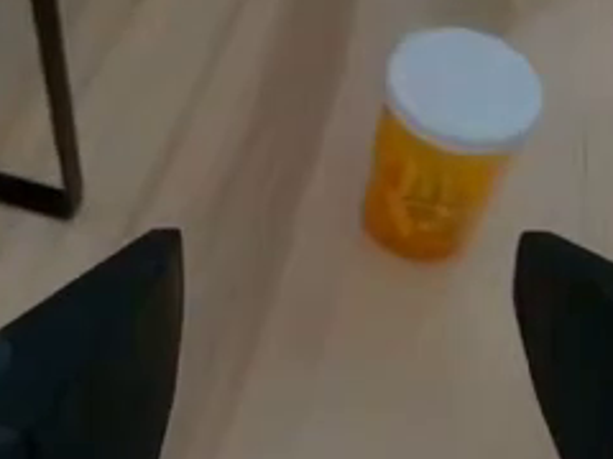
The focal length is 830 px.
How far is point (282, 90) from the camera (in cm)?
31.7
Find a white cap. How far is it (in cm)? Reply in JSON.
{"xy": [463, 82], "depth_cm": 23.7}
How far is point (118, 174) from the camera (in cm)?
28.2
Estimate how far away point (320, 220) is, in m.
0.28
